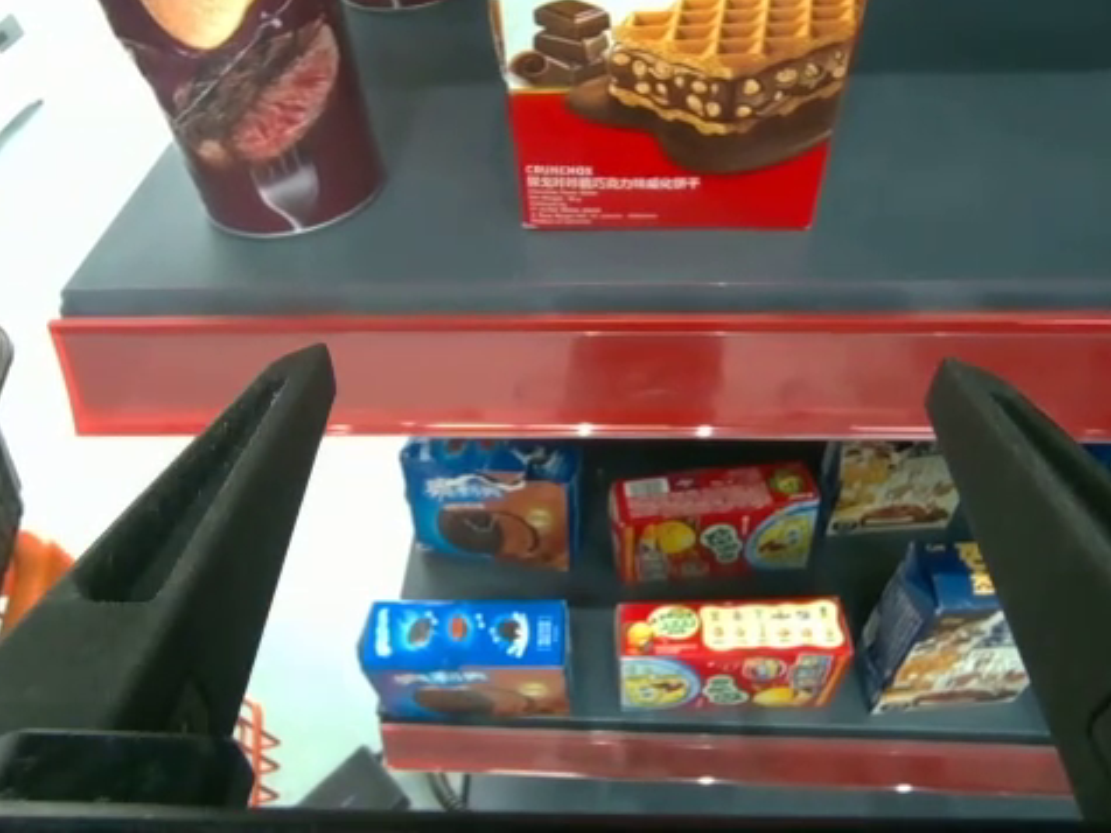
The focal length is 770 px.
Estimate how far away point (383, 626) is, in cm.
50.5
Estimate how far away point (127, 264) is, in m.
0.252
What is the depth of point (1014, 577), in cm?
10.1
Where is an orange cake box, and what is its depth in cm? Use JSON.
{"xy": [727, 654], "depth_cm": 49.5}
